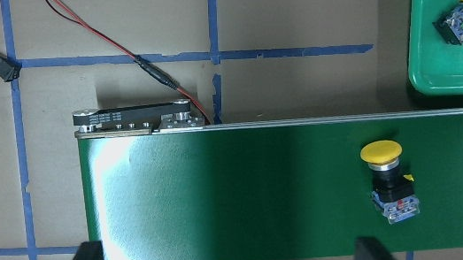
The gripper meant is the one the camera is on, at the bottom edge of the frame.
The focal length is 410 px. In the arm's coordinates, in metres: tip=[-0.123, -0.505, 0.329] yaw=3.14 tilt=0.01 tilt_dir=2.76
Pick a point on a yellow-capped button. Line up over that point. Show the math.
Yellow-capped button: at (379, 152)
Spot straight below the gripper: (205, 124)
Gap right in the image ≈ 0.177 m
Gap up in the image ≈ -0.030 m
Image right, in the arm's axes = (cos(yaw), sin(yaw)) = (cos(3.14), sin(3.14)) = (-1.000, 0.002)
Image up, in the arm's axes = (-sin(yaw), cos(yaw)) = (-0.002, -1.000)
Move = gap right × image right + gap up × image up = 0.177 × (-1.000, 0.002) + (-0.030) × (-0.002, -1.000) = (-0.177, 0.030) m
Goal = tip + move = (-0.123, -0.505) + (-0.177, 0.030) = (-0.300, -0.475) m
Length of the move = √((-0.177)² + 0.030²) = 0.180 m
Already lined up (within 0.02 m)? 0.180 ≥ 0.02, so no
